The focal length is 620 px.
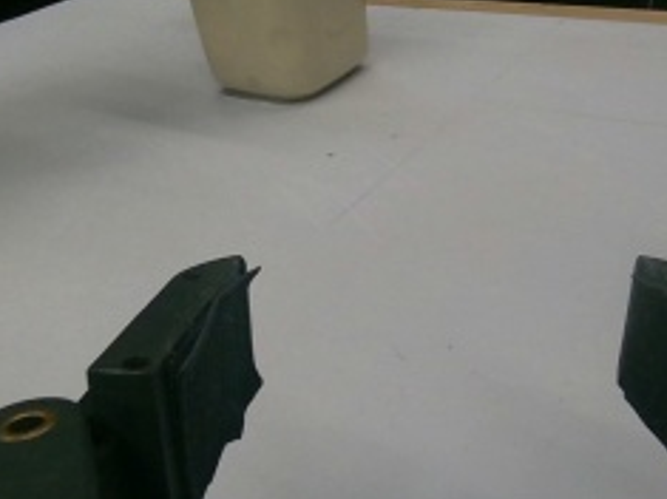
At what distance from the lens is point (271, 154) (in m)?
0.31

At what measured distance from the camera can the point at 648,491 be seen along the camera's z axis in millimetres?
138

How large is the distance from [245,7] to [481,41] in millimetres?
159

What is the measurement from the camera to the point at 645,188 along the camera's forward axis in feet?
0.78

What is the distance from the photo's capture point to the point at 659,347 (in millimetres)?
85

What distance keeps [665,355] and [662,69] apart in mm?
300

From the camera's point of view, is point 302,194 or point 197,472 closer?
point 197,472

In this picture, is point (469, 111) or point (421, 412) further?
point (469, 111)

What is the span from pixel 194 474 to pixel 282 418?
10.0 cm

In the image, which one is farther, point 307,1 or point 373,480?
point 307,1

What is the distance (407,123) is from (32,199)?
186mm

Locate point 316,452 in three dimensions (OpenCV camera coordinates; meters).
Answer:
(-0.004, 0.054, 0.163)

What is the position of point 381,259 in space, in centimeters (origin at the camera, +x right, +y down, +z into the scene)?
(1.8, 0.4, 22.7)

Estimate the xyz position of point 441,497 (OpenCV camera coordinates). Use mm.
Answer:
(27, 61, 146)

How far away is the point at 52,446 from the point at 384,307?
0.486 feet

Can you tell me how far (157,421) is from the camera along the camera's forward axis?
0.07m

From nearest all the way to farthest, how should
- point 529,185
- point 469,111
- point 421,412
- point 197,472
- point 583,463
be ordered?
point 197,472 < point 583,463 < point 421,412 < point 529,185 < point 469,111

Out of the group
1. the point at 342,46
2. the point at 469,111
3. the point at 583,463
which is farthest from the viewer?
the point at 342,46

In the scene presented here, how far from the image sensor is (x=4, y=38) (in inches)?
22.36

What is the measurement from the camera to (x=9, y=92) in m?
0.45

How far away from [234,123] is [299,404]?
0.21m

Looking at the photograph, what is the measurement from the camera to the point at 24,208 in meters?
0.30

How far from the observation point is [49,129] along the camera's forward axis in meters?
0.38
